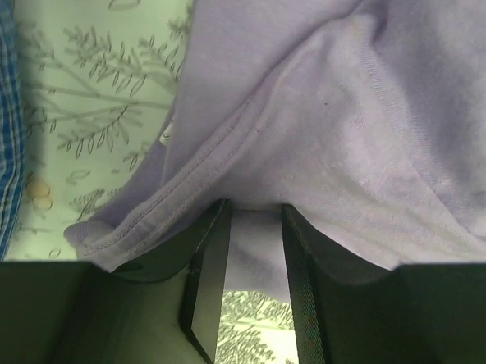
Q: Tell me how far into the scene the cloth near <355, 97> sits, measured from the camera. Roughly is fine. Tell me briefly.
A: 124 mm, roughly.
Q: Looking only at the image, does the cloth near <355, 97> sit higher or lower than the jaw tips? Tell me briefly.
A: In the image, the cloth near <355, 97> appears higher than the jaw tips.
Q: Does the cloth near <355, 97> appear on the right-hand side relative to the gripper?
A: yes
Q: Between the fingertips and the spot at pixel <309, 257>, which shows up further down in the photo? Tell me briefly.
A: The spot at pixel <309, 257> is further down in the photo.
